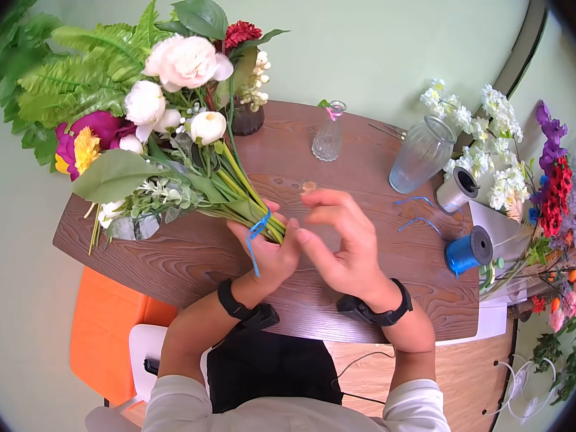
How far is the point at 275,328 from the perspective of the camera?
1.121 feet

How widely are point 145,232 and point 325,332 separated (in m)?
0.324

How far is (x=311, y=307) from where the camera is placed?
1.204ft

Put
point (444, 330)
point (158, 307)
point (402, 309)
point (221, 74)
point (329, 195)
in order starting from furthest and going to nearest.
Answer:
1. point (158, 307)
2. point (444, 330)
3. point (402, 309)
4. point (329, 195)
5. point (221, 74)

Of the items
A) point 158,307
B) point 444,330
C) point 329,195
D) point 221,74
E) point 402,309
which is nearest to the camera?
point 221,74

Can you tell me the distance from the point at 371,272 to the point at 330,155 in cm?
34.4

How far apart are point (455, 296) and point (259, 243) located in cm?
45.9

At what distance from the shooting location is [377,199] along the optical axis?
47.1 cm

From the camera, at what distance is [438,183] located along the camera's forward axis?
1.657ft

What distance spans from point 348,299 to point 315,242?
0.418ft

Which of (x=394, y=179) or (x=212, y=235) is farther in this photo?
(x=394, y=179)

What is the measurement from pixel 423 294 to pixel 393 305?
210mm

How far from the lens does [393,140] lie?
55.5 centimetres

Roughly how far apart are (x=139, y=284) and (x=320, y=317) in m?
0.354

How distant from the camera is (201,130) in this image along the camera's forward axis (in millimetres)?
139

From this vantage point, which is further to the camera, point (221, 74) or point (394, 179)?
point (394, 179)

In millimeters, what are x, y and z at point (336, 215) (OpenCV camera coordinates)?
(42, -1, 192)

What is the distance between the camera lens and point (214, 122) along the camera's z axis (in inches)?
5.56

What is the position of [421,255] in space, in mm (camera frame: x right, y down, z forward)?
(294, 86, 417)

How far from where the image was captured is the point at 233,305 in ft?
0.966

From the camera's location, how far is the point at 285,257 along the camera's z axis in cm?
26.7

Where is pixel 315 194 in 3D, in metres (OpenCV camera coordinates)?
(0.027, -0.022, 0.220)
